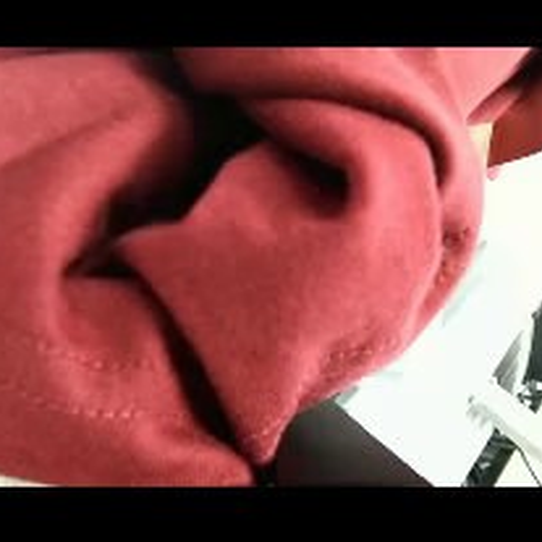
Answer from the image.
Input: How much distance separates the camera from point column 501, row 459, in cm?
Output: 82.8 cm
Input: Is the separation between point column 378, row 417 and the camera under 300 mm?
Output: no
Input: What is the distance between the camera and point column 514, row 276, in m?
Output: 0.622 m
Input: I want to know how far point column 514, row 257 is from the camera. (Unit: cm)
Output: 60.6 cm
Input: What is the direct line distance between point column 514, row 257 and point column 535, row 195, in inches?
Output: 2.7 in
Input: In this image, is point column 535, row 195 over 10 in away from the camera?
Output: yes
